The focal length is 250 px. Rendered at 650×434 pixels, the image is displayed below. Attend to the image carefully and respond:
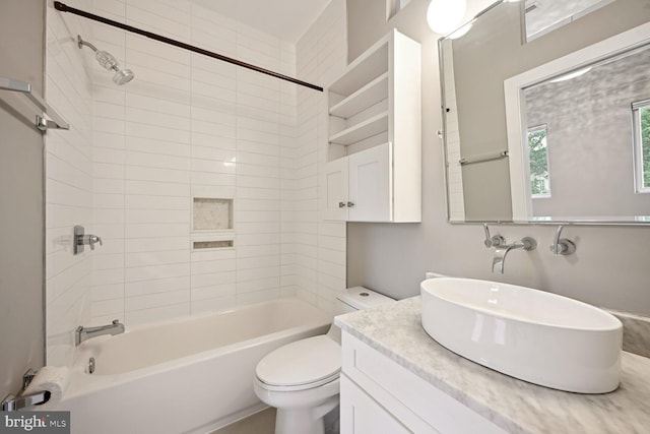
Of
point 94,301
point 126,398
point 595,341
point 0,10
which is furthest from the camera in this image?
point 94,301

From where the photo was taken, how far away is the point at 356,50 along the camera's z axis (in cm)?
176

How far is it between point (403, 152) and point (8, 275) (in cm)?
157

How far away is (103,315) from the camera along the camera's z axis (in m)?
1.74

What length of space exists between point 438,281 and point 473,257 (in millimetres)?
268

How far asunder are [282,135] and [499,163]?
1.93 meters

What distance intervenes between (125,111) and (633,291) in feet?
9.12

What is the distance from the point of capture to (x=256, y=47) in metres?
2.34

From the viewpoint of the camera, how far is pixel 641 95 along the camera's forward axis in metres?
0.70

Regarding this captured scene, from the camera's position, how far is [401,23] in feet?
4.67

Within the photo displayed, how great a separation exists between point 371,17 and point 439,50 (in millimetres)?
697

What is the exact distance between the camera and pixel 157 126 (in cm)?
192

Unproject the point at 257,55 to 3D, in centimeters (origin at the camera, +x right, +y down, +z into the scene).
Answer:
(-64, -153, 235)

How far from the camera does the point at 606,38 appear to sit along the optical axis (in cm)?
76

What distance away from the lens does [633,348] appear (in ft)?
2.24

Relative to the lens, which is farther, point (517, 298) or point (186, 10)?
point (186, 10)

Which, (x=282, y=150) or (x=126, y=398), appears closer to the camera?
(x=126, y=398)

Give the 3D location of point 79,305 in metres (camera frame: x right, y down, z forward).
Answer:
(-1.45, 0.52, 1.47)

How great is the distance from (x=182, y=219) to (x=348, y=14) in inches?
79.5

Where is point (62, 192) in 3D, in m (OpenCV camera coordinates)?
(-1.28, -0.12, 1.21)

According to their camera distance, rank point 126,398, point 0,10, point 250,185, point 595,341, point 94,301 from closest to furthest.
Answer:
point 595,341 < point 0,10 < point 126,398 < point 94,301 < point 250,185

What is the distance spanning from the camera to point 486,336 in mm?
591

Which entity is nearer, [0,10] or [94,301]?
[0,10]
